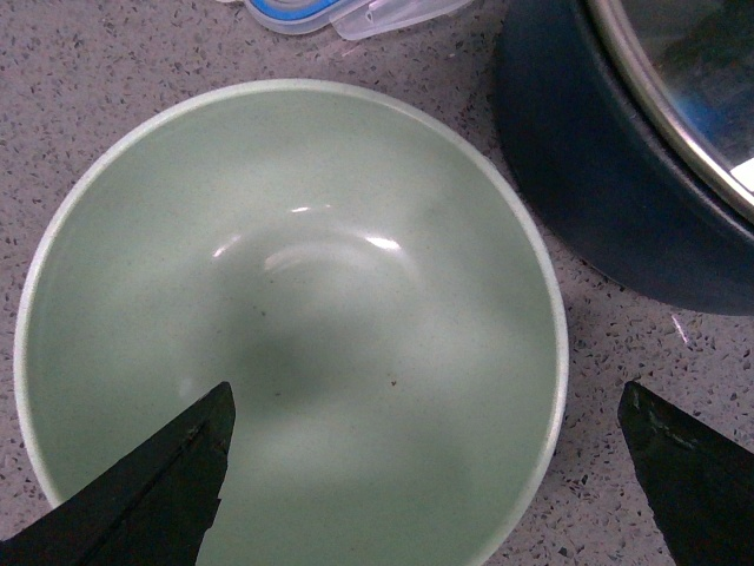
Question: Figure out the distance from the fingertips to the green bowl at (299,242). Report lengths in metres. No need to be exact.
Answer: The straight-line distance between the gripper tips and the green bowl at (299,242) is 0.09 m.

